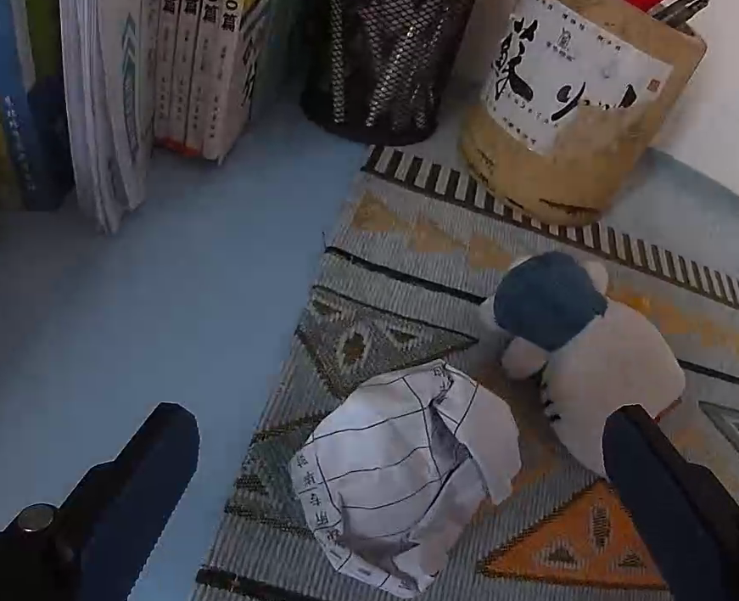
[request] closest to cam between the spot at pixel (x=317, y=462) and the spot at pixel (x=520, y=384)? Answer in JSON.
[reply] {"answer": "spot at pixel (x=317, y=462)"}
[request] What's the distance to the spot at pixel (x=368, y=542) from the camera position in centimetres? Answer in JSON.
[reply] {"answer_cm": 11.6}
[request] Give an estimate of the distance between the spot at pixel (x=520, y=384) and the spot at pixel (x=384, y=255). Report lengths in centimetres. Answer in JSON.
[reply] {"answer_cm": 7.6}
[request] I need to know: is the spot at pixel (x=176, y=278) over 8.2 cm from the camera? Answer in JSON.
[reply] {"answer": true}
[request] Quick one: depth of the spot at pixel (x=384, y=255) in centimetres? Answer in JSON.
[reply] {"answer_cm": 21.6}
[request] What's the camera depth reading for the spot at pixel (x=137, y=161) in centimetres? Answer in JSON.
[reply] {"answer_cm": 19.3}
